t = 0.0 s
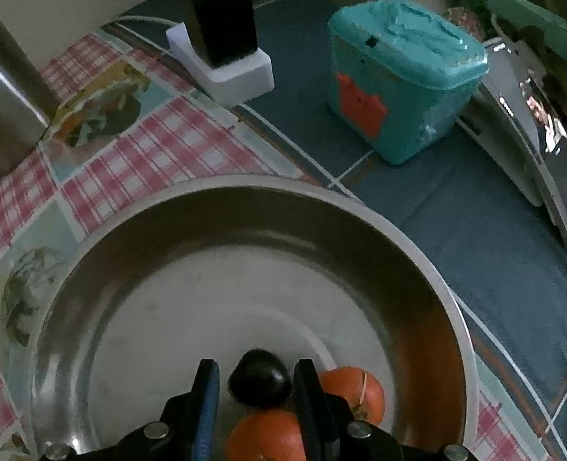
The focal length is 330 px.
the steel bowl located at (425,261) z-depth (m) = 0.14
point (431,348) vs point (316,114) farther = point (316,114)
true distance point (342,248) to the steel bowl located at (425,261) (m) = 0.04
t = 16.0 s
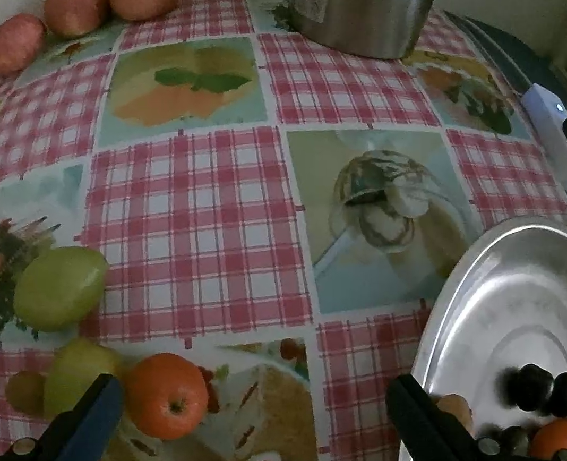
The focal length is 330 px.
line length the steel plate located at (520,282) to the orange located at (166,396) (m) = 0.21
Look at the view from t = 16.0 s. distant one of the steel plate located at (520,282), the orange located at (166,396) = steel plate
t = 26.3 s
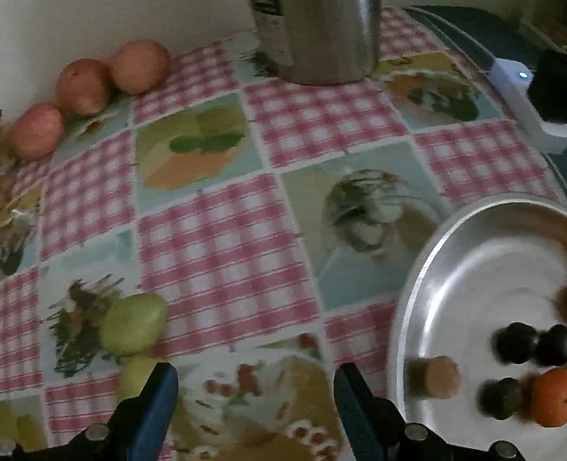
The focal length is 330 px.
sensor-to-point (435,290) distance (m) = 0.19
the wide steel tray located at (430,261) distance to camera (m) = 0.18
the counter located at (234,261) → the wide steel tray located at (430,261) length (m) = 0.13
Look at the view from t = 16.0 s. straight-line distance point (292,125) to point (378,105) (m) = 0.07
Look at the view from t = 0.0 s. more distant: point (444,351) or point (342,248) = point (342,248)
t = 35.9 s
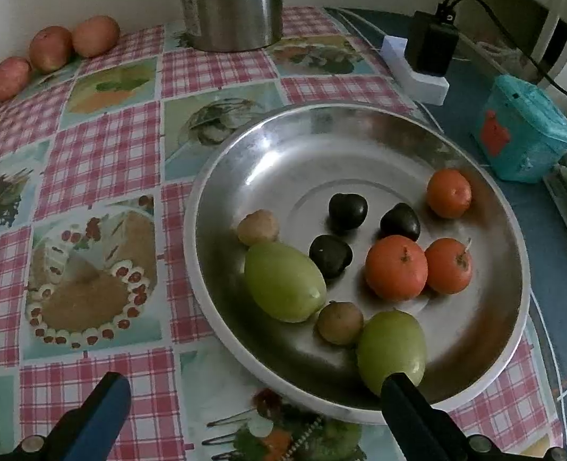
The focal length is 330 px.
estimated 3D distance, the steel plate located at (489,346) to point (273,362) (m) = 0.13
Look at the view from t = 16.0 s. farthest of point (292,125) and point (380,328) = point (292,125)
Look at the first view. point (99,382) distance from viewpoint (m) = 0.15
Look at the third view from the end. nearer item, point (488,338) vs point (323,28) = point (488,338)
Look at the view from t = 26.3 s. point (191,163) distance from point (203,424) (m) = 0.21
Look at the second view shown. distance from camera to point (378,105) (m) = 0.22
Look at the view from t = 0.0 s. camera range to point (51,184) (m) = 0.22
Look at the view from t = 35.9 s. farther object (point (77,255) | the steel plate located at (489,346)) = point (77,255)
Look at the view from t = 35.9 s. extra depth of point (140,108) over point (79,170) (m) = 0.04
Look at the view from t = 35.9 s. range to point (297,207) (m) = 0.24
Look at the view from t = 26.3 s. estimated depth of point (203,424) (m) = 0.18
